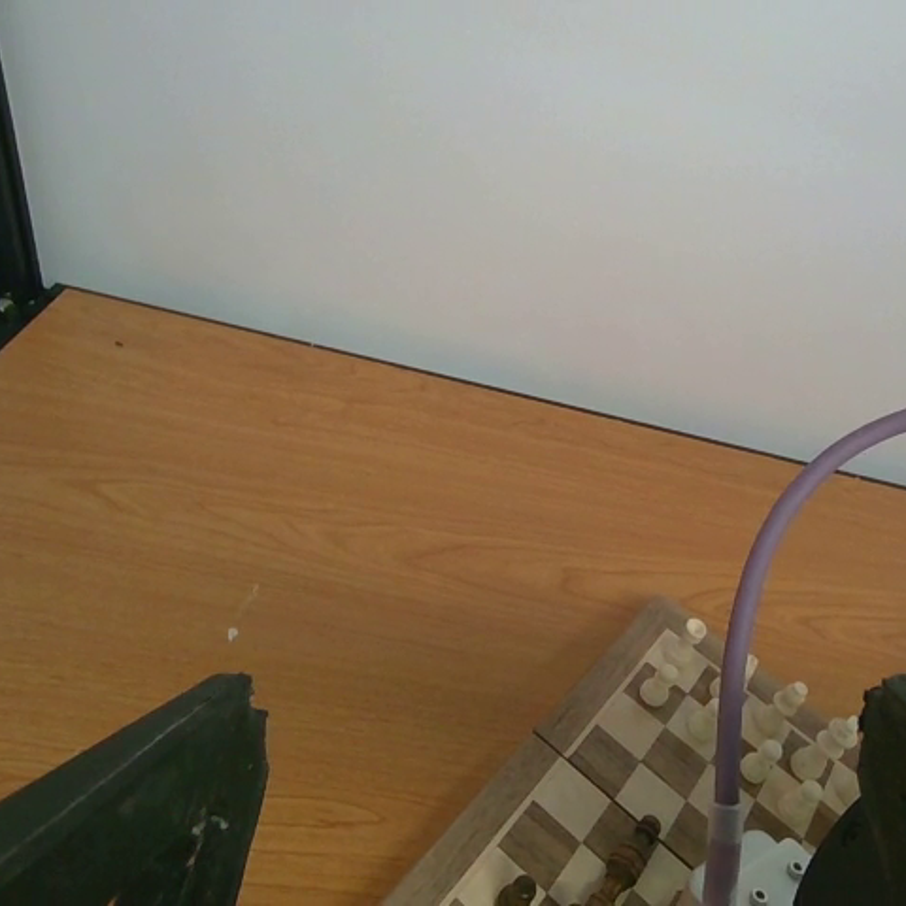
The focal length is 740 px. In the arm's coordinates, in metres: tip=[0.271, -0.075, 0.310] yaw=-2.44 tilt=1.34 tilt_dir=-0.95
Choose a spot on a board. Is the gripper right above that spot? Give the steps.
Board: pixel (608, 763)
Spot straight below the gripper: below the image
Error right in the image ≈ 0.113 m
Error up in the image ≈ 0.151 m
Image right, in the arm's axes = (cos(yaw), sin(yaw)) = (cos(-2.44), sin(-2.44)) = (-0.764, -0.645)
Image up, in the arm's axes = (-sin(yaw), cos(yaw)) = (0.645, -0.764)
Move = error right × image right + error up × image up = 0.113 × (-0.764, -0.645) + 0.151 × (0.645, -0.764) = (0.011, -0.188) m
Target = tip + move = (0.271, -0.075) + (0.011, -0.188) = (0.282, -0.263) m
Distance to move = √(0.011² + (-0.188)²) = 0.188 m
Lined up (within 0.02 m)? 0.188 ≥ 0.02, so no
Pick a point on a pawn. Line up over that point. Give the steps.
Pawn: pixel (655, 689)
Spot straight below the gripper: below the image
Error right in the image ≈ 0.141 m
Error up in the image ≈ 0.195 m
Image right, in the arm's axes = (cos(yaw), sin(yaw)) = (cos(-2.44), sin(-2.44)) = (-0.764, -0.645)
Image up, in the arm's axes = (-sin(yaw), cos(yaw)) = (0.645, -0.764)
Move = error right × image right + error up × image up = 0.141 × (-0.764, -0.645) + 0.195 × (0.645, -0.764) = (0.018, -0.240) m
Target = tip + move = (0.271, -0.075) + (0.018, -0.240) = (0.289, -0.315) m
Distance to move = √(0.018² + (-0.240)²) = 0.241 m
Lined up already (within 0.02 m)? 0.241 ≥ 0.02, so no
